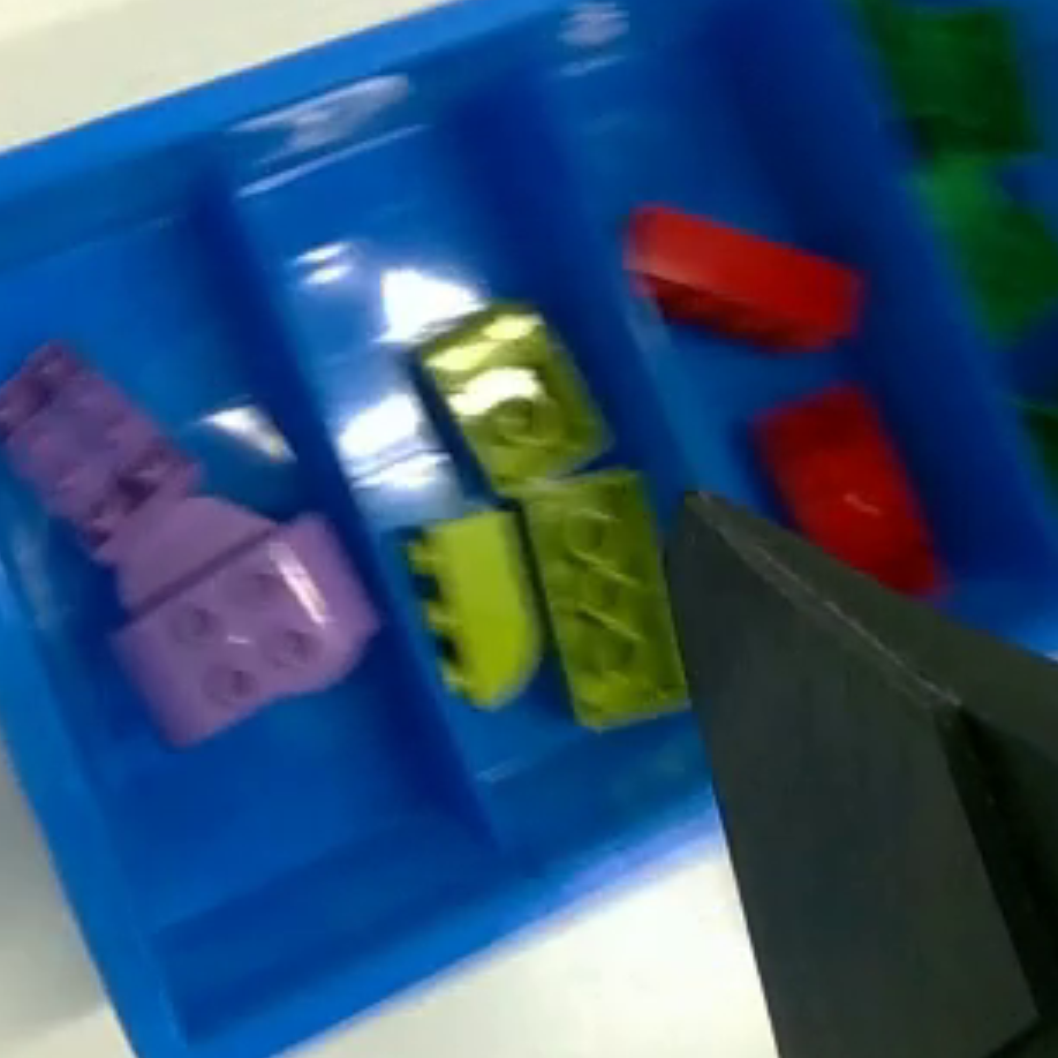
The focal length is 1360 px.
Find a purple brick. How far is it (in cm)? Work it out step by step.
Position in the image: (267, 627)
Edges: (143, 699), (350, 575)
Apparent span = √((350 - 143)² + (699 - 575)²) = 241 px
Real span ≈ 5.7 cm
Distance from the camera = focal length × real span / apparent span = 1360 × 5.7 / 241 = 32.2 cm
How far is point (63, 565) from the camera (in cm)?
35.4
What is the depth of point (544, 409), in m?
0.361
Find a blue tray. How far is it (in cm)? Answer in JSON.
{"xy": [250, 240], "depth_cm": 33.7}
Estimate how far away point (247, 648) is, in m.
0.316
